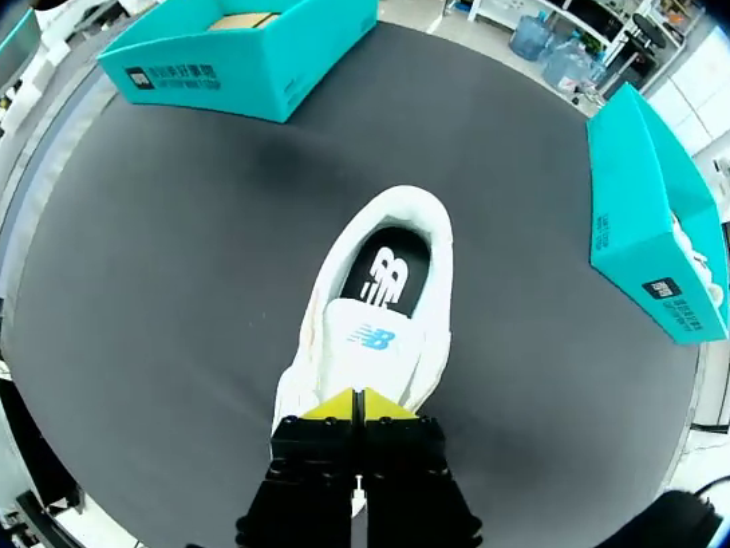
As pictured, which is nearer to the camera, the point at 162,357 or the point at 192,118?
the point at 162,357

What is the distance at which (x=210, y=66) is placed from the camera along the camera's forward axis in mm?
214

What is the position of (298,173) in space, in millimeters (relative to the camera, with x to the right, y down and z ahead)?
(-71, -108, 282)

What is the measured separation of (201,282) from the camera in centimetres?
25.4

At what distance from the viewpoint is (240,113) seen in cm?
29.4

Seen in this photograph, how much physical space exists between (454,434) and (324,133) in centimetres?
35.3

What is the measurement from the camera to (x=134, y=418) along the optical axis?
0.215 meters

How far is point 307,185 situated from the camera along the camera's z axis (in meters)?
0.280

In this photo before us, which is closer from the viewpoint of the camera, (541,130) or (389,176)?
(389,176)

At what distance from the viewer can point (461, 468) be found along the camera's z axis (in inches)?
8.97

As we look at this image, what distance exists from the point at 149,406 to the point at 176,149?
0.323 meters

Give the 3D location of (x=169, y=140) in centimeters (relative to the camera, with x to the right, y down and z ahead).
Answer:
(-27.0, -19.1, 29.0)

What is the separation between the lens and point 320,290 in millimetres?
177

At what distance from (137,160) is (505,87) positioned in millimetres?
570

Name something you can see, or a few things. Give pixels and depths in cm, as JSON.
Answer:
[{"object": "dark insole", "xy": [385, 276], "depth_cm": 26.1}]

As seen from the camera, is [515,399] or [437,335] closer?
[437,335]

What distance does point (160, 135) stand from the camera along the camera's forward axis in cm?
29.2

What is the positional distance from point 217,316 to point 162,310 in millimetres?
73
